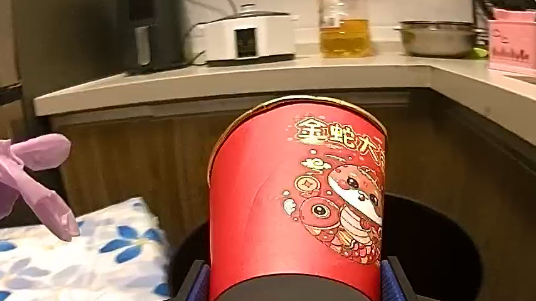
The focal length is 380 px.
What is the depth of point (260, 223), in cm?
10.9
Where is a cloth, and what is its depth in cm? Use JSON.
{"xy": [5, 277], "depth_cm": 34.1}
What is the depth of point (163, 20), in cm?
108.5
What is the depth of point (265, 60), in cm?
103.2
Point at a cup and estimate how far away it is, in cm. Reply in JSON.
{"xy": [300, 227], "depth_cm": 10.5}
